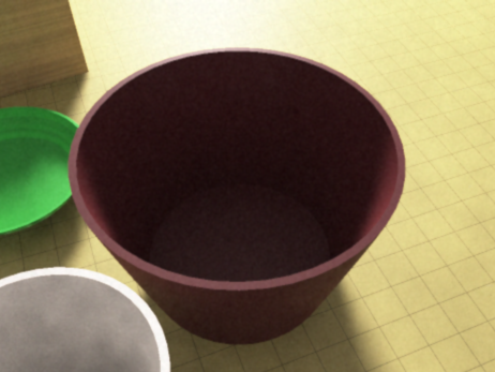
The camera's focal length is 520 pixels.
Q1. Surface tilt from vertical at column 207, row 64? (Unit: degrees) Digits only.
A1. 11

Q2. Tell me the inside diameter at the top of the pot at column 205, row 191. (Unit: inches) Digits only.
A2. 5.4

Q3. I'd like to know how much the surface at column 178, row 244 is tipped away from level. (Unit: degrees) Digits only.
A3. 0

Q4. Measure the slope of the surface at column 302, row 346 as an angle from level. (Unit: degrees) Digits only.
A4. 0

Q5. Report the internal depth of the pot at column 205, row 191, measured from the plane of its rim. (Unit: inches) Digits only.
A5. 3.3

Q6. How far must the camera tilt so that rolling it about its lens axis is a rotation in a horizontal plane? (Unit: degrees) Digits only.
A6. 41

